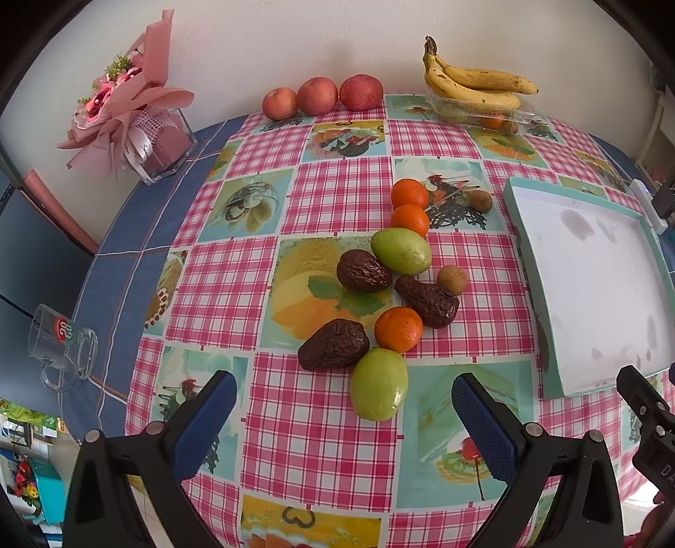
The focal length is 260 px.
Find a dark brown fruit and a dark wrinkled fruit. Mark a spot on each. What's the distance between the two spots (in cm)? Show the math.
Dark brown fruit: at (359, 271), depth ≈ 20.4 cm
Dark wrinkled fruit: at (341, 343), depth ≈ 17.8 cm
Difference in the image plane ≈ 5.4 cm
Depth difference = 20.4 − 17.8 = 2.6 cm
Total distance = √(difference in the image plane² + depth difference²) = √(5.4² + 2.6²) = 6.0 cm
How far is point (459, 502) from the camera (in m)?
0.135
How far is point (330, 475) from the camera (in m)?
0.162
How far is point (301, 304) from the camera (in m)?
0.231
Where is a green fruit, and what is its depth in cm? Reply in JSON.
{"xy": [380, 373], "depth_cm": 16.1}
